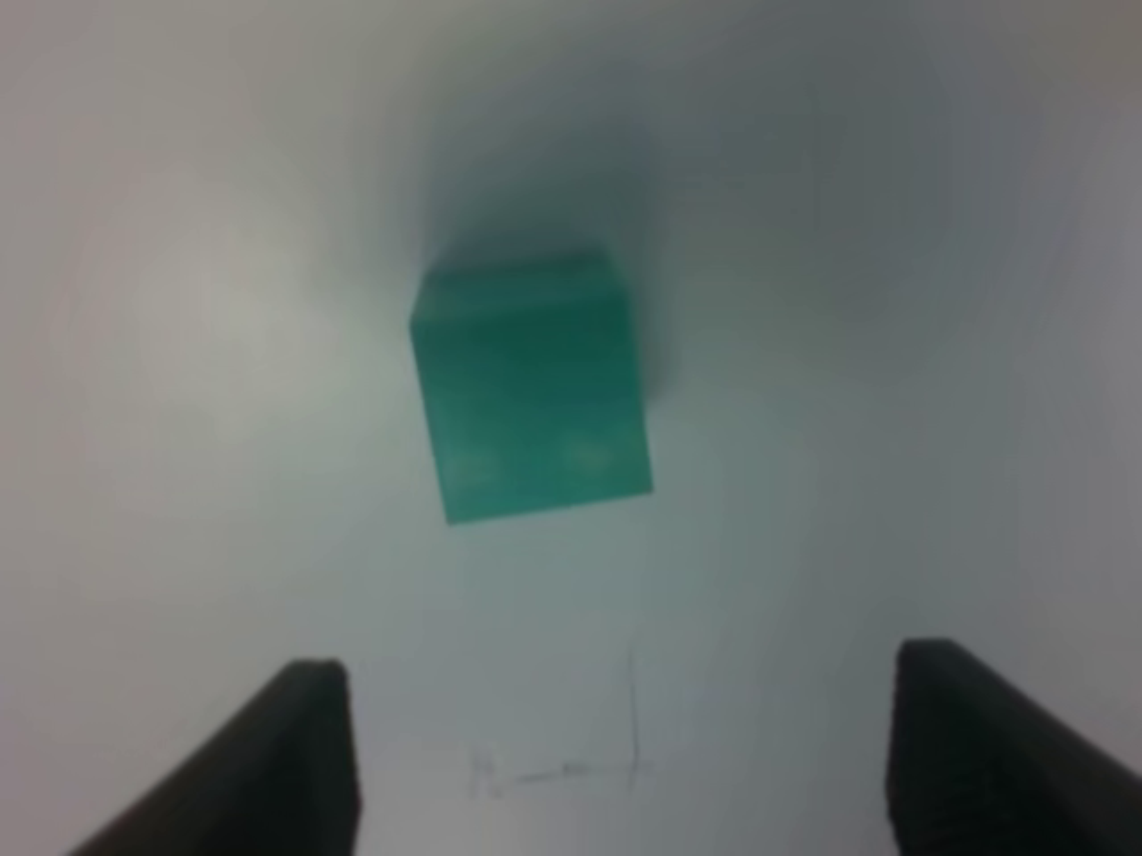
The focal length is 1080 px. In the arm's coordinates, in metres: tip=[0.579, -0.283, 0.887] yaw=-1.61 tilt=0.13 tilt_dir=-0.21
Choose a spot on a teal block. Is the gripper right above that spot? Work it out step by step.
Teal block: pixel (525, 352)
Going straight down, the gripper lands at: (562, 469)
Offset right in the image ≈ -0.007 m
Offset up in the image ≈ 0.022 m
Image right, in the arm's axes = (cos(yaw), sin(yaw)) = (cos(-1.61), sin(-1.61)) = (-0.039, -0.999)
Image up, in the arm's axes = (-sin(yaw), cos(yaw)) = (0.999, -0.039)
Move = offset right × image right + offset up × image up = -0.007 × (-0.039, -0.999) + 0.022 × (0.999, -0.039) = (0.022, 0.006) m
New position = tip + move = (0.579, -0.283) + (0.022, 0.006) = (0.601, -0.277) m
Distance to move = √(0.022² + 0.006²) = 0.023 m
Lined up (within 0.02 m)? 0.023 ≥ 0.02, so no
